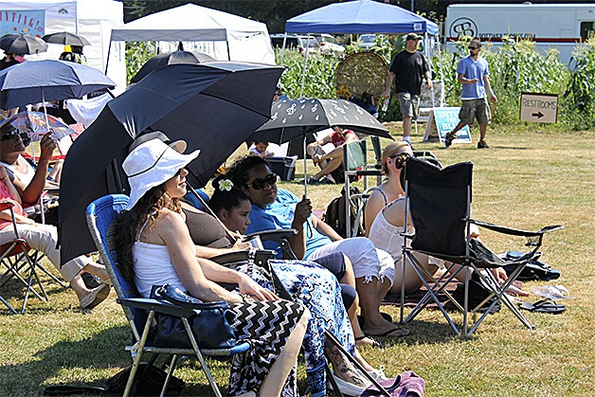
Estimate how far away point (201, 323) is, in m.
6.67
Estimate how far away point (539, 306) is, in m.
10.93
